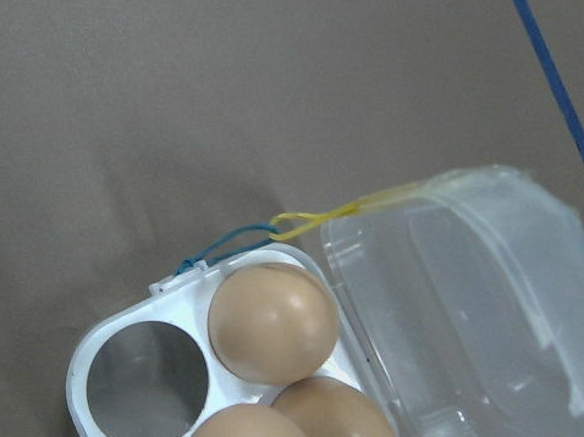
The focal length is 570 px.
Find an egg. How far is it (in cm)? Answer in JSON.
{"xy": [273, 313], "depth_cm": 18.5}
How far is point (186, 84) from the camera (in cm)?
24.5
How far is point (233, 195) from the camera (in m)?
0.242
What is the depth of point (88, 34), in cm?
23.6
